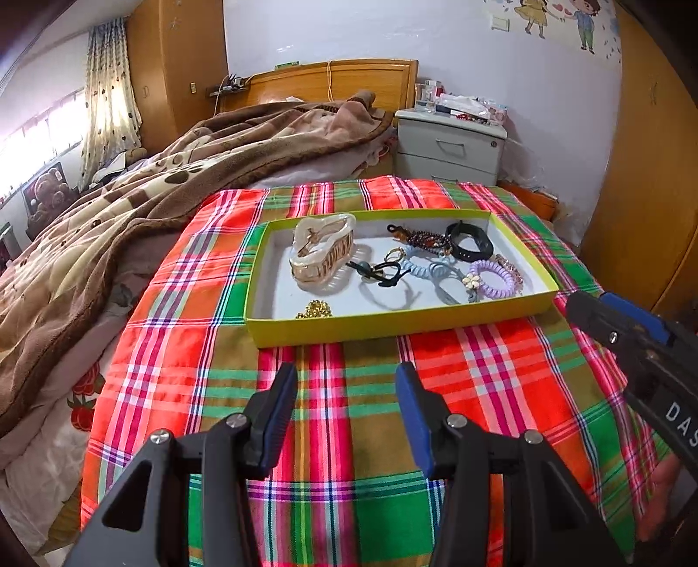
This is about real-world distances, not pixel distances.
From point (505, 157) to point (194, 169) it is one hundred twenty-two centimetres.
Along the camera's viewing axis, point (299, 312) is twenty-three centimetres out.
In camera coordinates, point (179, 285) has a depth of twenty-seven centimetres.
